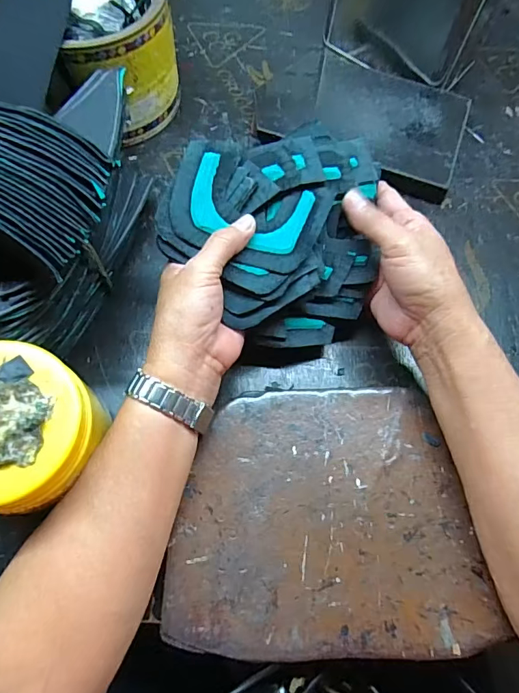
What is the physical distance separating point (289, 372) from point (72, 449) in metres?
0.18

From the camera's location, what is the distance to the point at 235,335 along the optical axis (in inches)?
12.53

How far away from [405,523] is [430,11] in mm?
548

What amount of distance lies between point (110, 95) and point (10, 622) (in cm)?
35.7

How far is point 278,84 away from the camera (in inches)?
18.39

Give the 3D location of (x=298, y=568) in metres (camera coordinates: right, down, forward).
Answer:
(0.026, 0.147, 0.296)

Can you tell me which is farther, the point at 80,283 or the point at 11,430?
the point at 80,283

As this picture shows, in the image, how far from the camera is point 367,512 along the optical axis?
0.31 metres

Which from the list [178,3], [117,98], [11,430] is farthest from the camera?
[178,3]

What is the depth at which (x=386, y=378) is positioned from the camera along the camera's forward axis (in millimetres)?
369

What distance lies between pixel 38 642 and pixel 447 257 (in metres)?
0.33

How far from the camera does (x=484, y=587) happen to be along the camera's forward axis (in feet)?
0.97

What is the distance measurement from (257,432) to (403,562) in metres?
0.13

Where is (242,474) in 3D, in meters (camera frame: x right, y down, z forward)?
(-0.012, 0.091, 0.317)

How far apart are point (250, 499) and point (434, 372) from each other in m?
0.16

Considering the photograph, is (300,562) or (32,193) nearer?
(32,193)

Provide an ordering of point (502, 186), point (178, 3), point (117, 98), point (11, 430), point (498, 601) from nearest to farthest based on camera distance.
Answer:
point (11, 430)
point (498, 601)
point (117, 98)
point (502, 186)
point (178, 3)

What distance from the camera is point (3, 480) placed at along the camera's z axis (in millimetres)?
237

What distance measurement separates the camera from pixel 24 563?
25.3 centimetres

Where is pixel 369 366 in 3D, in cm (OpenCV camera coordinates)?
(9.2, 1.7, 37.1)

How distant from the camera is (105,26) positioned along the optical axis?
0.38m

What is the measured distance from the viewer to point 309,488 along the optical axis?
31.5 cm

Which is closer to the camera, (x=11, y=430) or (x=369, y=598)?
(x=11, y=430)
